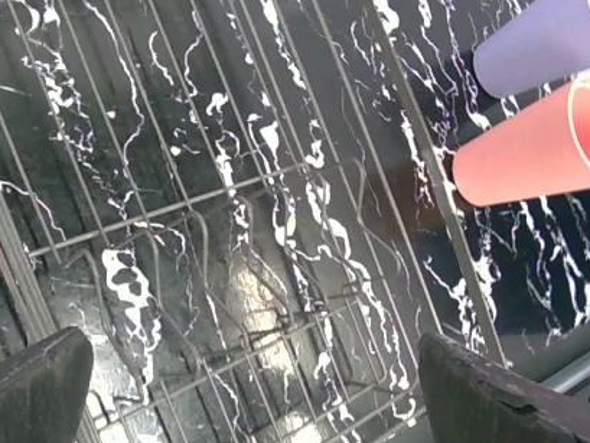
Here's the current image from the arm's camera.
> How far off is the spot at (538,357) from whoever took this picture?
55.0 centimeters
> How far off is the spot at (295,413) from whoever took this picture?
39.9 centimeters
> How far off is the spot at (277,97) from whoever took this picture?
45.2 centimeters
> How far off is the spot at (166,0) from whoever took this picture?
42.0 centimeters
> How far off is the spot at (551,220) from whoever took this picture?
60.3 centimeters
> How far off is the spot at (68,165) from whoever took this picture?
35.5 centimeters
